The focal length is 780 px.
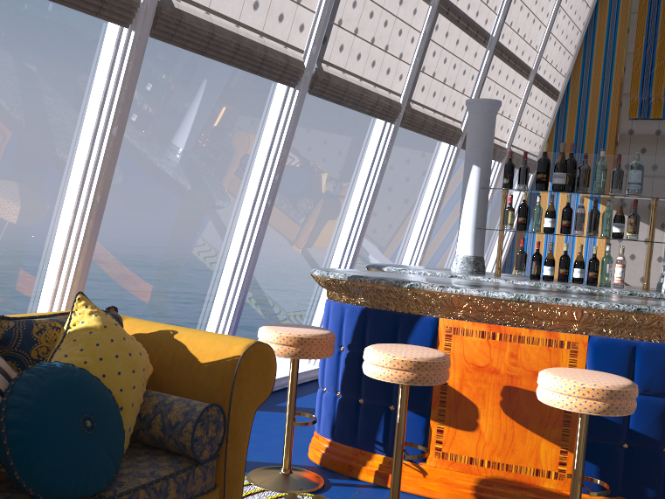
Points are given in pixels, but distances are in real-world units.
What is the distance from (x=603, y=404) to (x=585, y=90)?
7710 mm

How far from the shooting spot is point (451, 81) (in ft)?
22.9

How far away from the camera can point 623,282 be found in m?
4.75

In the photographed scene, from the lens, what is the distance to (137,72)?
373cm

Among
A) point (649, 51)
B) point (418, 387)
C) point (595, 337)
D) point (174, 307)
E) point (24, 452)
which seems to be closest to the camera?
point (24, 452)

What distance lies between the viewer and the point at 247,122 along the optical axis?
26.1m

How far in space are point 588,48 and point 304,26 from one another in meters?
6.28

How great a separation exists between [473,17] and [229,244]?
19836 millimetres

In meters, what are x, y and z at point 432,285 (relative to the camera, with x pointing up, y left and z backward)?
(-0.18, -0.49, -3.81)

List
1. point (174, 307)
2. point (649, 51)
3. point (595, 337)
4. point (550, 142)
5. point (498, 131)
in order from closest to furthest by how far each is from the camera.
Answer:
point (595, 337)
point (498, 131)
point (649, 51)
point (550, 142)
point (174, 307)

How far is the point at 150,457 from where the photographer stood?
9.07 feet

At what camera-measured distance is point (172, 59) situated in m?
24.7

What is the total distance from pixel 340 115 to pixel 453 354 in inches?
963

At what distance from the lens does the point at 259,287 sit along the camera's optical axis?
27068 mm

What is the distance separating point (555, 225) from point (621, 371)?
1437 mm

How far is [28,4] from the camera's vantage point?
22.5 meters

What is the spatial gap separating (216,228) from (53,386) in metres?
23.6

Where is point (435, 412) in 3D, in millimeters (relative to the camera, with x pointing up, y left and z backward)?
(-814, -513, -3866)

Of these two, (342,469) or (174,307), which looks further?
(174,307)

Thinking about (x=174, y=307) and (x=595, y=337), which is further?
(x=174, y=307)

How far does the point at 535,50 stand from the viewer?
28.3 feet

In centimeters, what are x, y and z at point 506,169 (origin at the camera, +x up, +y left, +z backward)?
(51, -111, -498)

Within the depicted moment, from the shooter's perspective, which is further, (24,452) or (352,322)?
(352,322)
